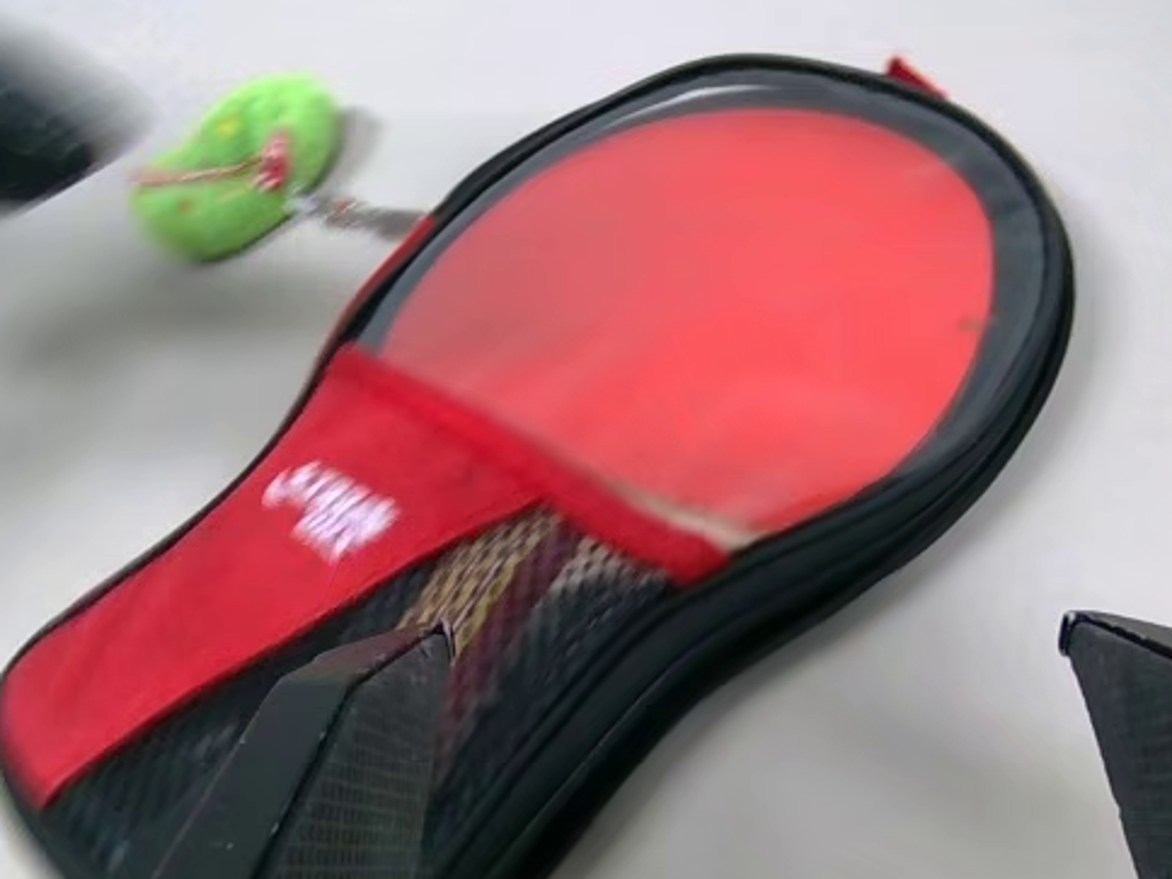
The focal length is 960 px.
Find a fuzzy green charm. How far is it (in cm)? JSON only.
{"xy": [211, 194], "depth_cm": 30.4}
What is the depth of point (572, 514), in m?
0.20
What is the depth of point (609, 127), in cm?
27.4
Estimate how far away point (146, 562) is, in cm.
22.5
